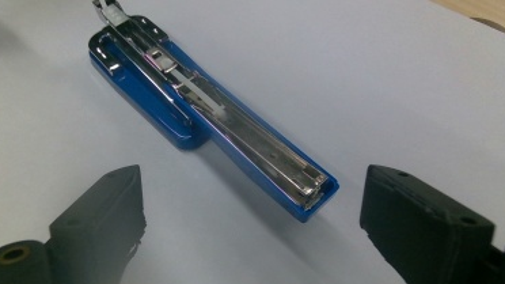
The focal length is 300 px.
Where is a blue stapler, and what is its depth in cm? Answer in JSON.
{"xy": [196, 113], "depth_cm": 16.8}
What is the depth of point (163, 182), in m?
0.18
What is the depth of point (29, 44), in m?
0.26
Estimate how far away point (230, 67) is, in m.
0.23
